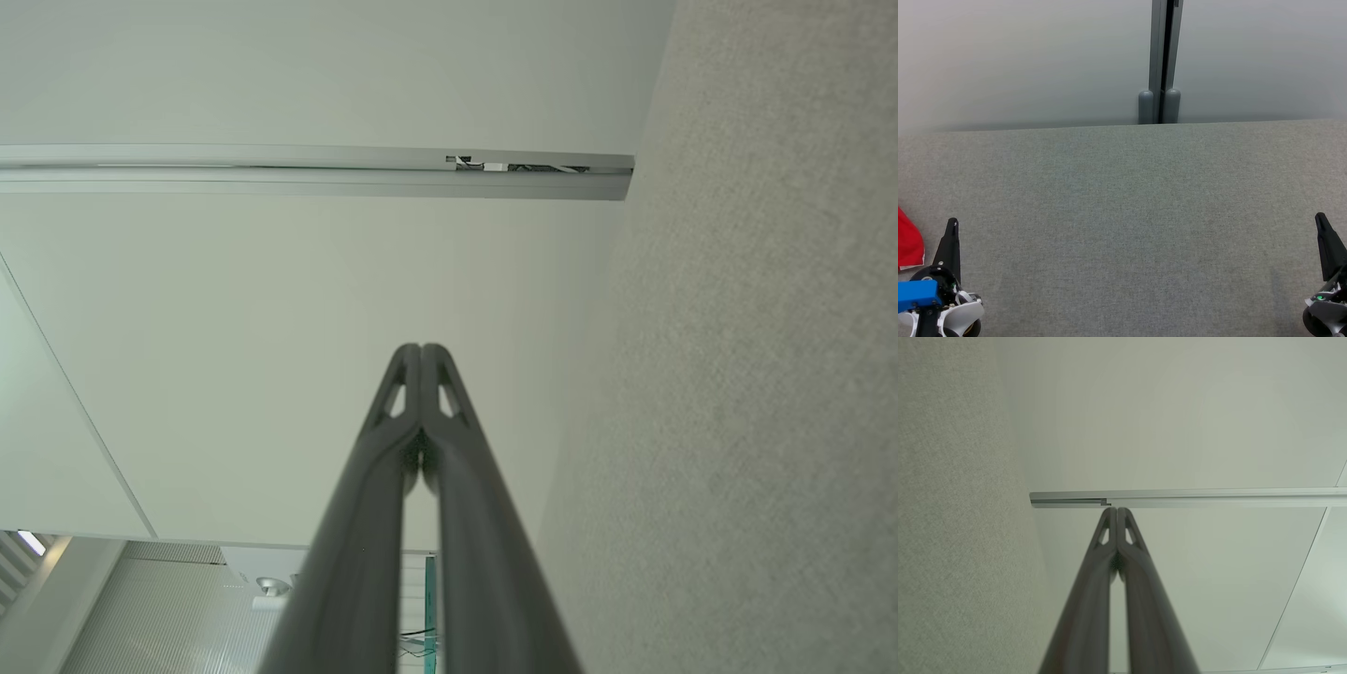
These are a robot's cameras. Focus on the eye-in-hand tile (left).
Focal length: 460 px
What's the z-distance of the table at (813, 374) from the camera, in m? Digits only.
=> 0.175
Which is closest to the camera between the rail at (232, 167) and pixel (525, 423)?
=> rail at (232, 167)
What's the distance from my viewpoint to pixel (405, 152), in m? Digits only.
=> 0.632
What's the camera depth reading for pixel (790, 191), in m? Digits only.
=> 0.188
